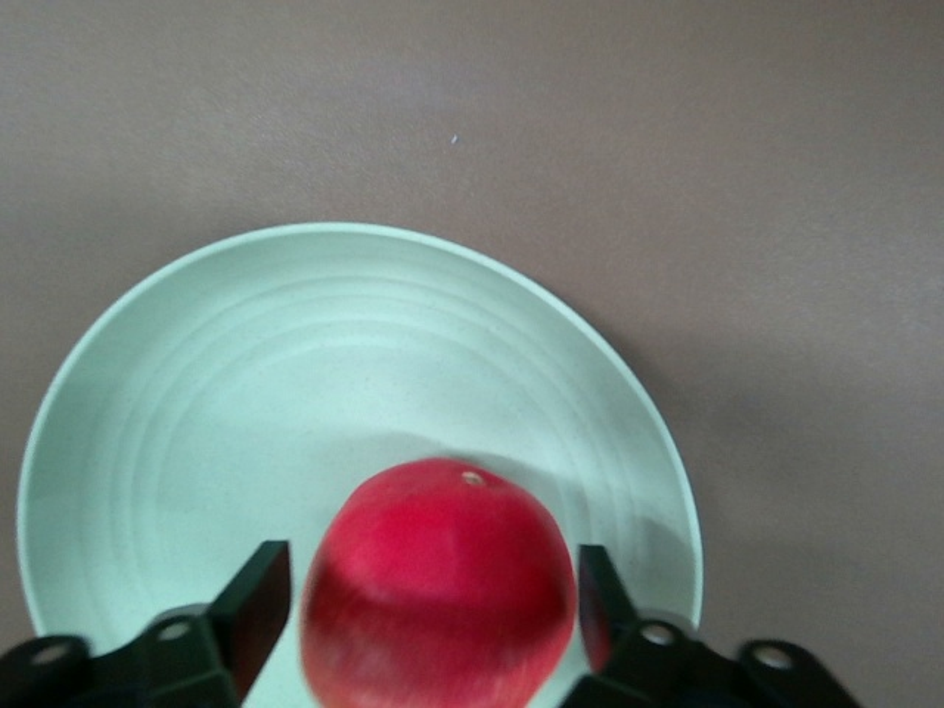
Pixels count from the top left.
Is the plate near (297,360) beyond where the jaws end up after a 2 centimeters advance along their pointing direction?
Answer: yes
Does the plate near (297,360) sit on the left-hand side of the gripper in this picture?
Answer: yes
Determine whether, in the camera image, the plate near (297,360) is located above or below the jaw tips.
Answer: above
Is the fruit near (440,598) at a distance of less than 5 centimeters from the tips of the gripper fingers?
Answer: yes
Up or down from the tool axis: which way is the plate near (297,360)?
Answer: up
